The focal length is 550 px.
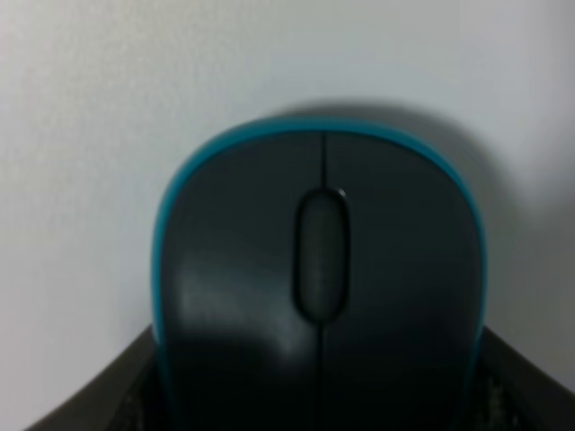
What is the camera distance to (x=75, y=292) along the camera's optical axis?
0.419 feet

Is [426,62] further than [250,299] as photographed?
Yes

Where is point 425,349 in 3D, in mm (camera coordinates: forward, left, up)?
(92, -23, -22)

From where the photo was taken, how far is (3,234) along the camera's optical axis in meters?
0.123

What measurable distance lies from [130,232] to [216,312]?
0.132ft

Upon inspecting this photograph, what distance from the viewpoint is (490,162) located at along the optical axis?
0.405ft

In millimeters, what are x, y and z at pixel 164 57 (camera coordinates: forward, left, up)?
(109, 25, 31)

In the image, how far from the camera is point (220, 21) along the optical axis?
107 mm

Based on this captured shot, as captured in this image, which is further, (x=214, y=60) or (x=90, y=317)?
(x=90, y=317)

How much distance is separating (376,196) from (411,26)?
0.133 feet

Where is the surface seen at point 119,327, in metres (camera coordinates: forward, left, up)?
(0.131, 0.041, -0.027)

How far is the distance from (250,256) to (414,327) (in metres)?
0.030

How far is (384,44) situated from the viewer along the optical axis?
0.111 meters

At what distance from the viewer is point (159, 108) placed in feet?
0.369

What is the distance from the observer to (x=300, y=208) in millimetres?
91

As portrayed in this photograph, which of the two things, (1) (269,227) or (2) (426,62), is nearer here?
(1) (269,227)

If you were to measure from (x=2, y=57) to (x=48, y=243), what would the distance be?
0.040 m

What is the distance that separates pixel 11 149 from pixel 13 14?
0.027 meters

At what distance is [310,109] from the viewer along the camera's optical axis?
0.377 feet

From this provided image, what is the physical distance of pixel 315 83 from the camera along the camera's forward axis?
0.113 meters

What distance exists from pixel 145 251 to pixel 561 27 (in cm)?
10.0
